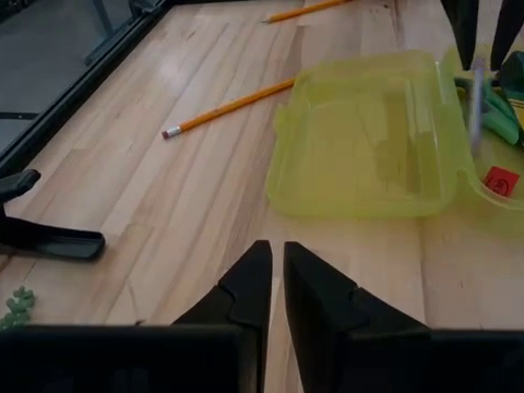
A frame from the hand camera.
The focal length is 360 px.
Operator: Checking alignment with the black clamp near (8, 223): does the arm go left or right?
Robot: left
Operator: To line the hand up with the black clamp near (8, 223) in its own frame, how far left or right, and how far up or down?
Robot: left: 21.4 centimetres and down: 6.3 centimetres
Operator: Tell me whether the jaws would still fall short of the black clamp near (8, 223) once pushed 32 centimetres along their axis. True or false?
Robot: false
